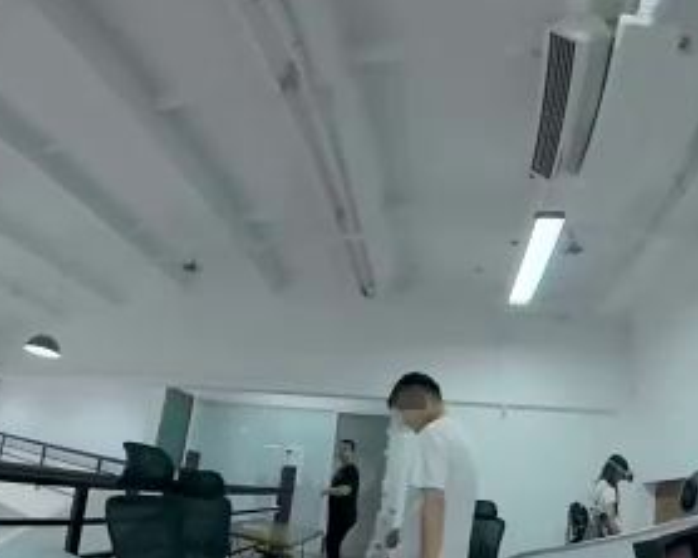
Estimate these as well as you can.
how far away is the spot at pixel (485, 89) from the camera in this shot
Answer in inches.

100.8 inches

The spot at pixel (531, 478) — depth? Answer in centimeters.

367.1 centimeters

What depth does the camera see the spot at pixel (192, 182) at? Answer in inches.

130.8 inches

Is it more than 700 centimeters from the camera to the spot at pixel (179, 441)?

no

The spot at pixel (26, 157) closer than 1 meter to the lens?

no

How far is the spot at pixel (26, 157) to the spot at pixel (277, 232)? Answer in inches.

107.5 inches

